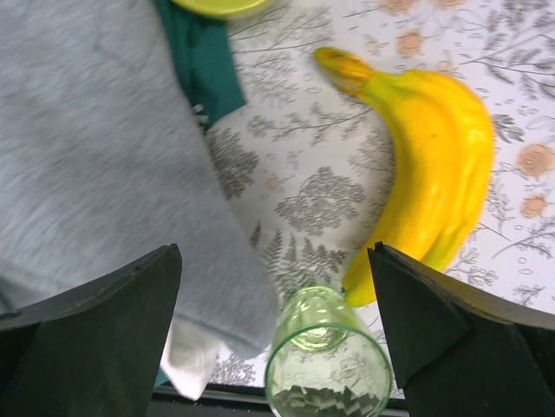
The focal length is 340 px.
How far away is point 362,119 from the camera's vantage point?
277mm

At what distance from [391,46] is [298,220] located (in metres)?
0.158

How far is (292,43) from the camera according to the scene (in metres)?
0.269

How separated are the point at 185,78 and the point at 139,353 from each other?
209 mm

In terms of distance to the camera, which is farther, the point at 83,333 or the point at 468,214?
the point at 468,214

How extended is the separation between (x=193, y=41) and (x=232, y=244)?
16.0cm

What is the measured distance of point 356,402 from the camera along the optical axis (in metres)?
0.243

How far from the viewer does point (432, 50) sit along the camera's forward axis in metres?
0.267

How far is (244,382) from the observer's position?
0.321 meters

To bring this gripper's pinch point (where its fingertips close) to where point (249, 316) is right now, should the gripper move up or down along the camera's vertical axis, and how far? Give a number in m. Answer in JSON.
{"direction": "down", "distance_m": 0.040}

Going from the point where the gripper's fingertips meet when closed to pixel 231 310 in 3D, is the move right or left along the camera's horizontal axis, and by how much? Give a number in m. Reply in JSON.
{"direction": "left", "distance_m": 0.024}

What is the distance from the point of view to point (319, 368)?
0.309 meters

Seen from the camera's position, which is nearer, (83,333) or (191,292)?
(83,333)

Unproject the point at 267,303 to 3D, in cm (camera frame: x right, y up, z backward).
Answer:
(-0.7, -5.4, -20.3)

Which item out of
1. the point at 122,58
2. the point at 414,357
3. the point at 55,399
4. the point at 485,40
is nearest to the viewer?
the point at 55,399

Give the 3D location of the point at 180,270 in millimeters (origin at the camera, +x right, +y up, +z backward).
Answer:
(-43, -25, -150)

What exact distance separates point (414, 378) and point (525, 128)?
0.269 meters

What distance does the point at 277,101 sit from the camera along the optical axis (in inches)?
10.89

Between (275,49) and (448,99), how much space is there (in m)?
0.137

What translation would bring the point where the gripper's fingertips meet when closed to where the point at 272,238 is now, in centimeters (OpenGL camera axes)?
(-0.4, -0.5, -14.7)

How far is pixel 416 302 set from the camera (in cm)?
9.5

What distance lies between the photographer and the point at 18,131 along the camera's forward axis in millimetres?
159

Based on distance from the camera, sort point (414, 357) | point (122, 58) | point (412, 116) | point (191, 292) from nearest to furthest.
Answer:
1. point (414, 357)
2. point (191, 292)
3. point (122, 58)
4. point (412, 116)

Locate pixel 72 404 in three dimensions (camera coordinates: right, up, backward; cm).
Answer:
(-4.8, -4.4, -7.8)

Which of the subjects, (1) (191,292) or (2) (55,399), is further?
(1) (191,292)

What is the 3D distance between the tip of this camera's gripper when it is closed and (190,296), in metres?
0.055

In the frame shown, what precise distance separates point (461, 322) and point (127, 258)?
0.146 m
